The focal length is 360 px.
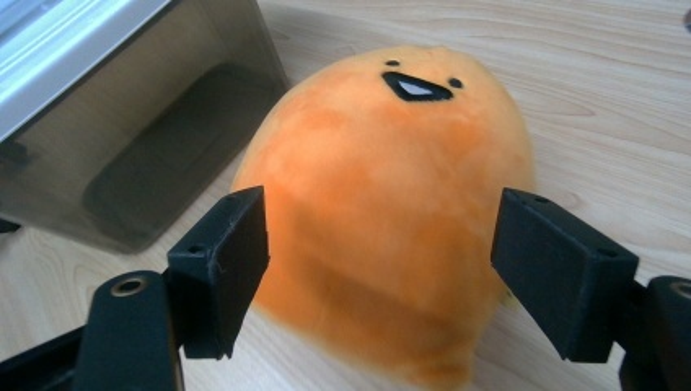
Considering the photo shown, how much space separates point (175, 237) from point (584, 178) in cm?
27.2

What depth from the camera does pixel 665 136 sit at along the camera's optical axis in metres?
0.197

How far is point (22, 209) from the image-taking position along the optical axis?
7.68 inches

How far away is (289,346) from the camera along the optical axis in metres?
0.197

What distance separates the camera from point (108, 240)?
0.794ft

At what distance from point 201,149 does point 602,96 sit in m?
0.274

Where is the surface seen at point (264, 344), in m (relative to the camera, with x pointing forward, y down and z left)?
(0.201, 0.085, 0.046)

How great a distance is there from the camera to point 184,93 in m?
0.231

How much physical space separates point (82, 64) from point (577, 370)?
0.278m

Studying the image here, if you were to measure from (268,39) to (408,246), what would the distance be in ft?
0.671

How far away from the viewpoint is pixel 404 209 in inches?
5.90

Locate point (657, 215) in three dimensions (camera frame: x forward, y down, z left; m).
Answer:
(0.177, 0.011, -0.158)

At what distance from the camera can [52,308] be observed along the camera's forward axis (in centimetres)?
26.1

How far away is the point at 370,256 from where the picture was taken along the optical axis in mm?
147

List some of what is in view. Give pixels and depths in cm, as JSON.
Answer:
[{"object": "plush", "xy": [383, 163], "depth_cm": 15.5}]

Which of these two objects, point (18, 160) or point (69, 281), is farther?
point (69, 281)

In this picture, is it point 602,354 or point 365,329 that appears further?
point 365,329
